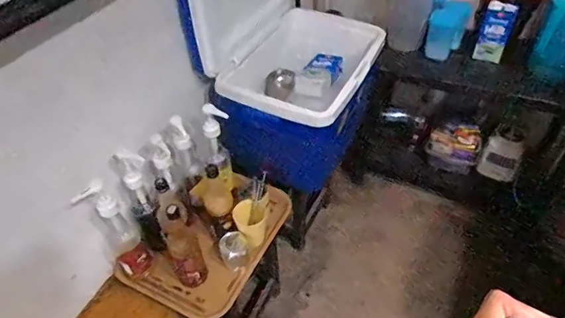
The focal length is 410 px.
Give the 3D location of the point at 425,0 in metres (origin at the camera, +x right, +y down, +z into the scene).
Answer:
(0.486, -0.537, 1.407)

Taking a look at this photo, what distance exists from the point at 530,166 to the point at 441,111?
0.388 m

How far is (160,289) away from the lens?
3.408 feet

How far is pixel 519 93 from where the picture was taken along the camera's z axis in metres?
1.538

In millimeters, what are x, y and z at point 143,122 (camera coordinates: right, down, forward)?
(-415, -108, 1237)

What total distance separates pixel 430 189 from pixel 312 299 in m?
0.675

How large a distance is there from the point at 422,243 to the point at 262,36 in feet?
3.326

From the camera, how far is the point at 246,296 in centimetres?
142.5

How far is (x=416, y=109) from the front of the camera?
1.673 m

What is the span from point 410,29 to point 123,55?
39.38 inches

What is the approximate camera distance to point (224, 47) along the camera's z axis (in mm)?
1167

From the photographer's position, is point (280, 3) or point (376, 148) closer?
point (280, 3)

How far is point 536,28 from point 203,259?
133.3cm

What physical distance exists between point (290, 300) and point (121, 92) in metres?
0.959

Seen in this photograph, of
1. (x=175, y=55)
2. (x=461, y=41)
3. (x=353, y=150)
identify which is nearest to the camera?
(x=175, y=55)

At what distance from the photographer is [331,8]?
1.738 meters

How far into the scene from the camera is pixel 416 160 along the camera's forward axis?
1740mm

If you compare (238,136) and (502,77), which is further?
(502,77)

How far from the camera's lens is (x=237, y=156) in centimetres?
117.3

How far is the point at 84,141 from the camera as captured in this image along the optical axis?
108.6 cm

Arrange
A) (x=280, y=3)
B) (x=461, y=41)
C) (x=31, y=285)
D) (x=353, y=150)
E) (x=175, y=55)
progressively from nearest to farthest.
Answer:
(x=31, y=285), (x=175, y=55), (x=280, y=3), (x=461, y=41), (x=353, y=150)

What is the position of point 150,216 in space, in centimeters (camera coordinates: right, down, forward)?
(-32.4, 14.1, 102.0)

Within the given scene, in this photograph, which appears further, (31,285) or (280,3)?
(280,3)
